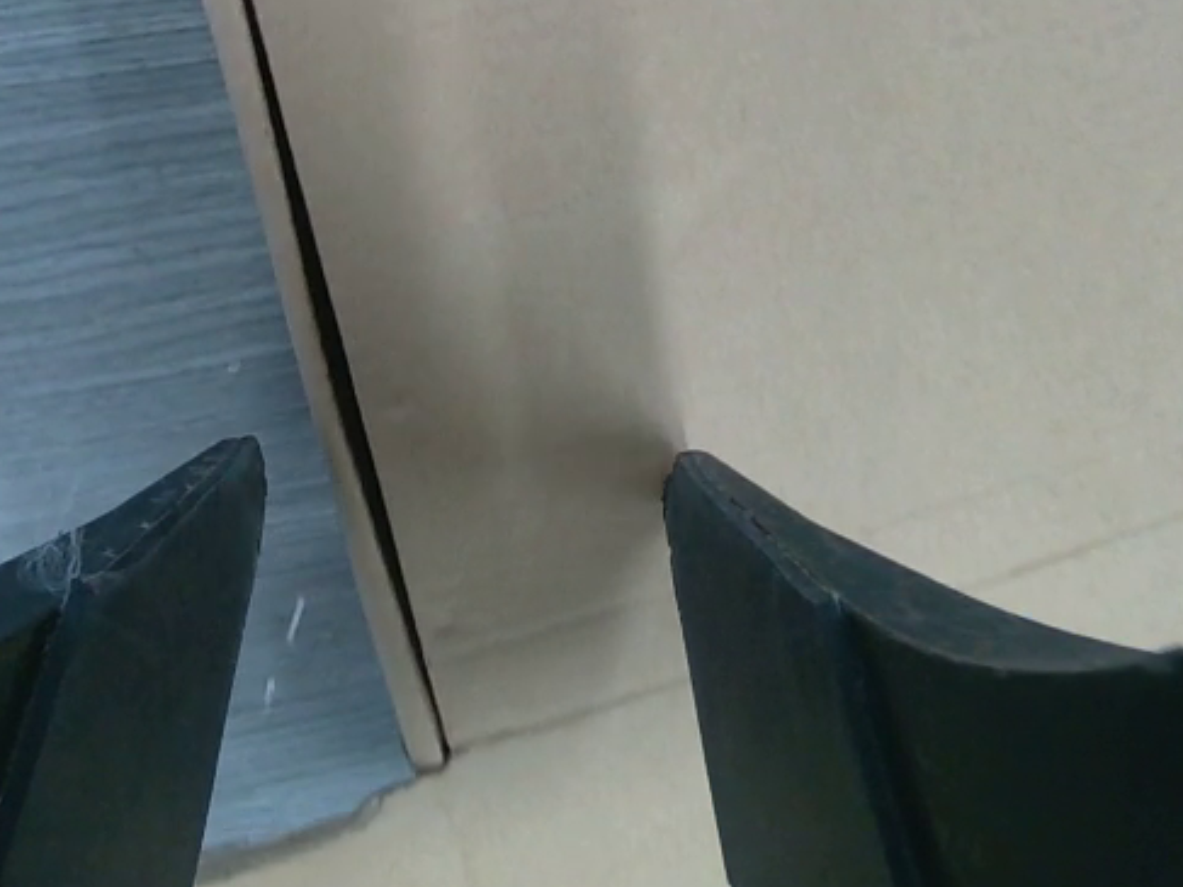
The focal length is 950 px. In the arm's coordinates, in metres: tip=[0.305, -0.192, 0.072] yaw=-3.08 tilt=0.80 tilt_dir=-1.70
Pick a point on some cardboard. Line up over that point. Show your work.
Cardboard: pixel (768, 115)
Going straight down, the gripper lands at: (439, 439)
Error right in the image: about 0.050 m
Error up in the image: about 0.055 m
Image right, in the arm's axes = (cos(yaw), sin(yaw)) = (cos(-3.08), sin(-3.08)) = (-0.998, -0.062)
Image up, in the arm's axes = (-sin(yaw), cos(yaw)) = (0.062, -0.998)
Move = error right * image right + error up * image up = 0.050 * (-0.998, -0.062) + 0.055 * (0.062, -0.998) = (-0.046, -0.058) m
Target = tip + move = (0.305, -0.192) + (-0.046, -0.058) = (0.259, -0.250) m
Length of the move = sqrt((-0.046)^2 + (-0.058)^2) = 0.074 m
Lined up before the move (within 0.02 m)? 0.074 >= 0.02, so no
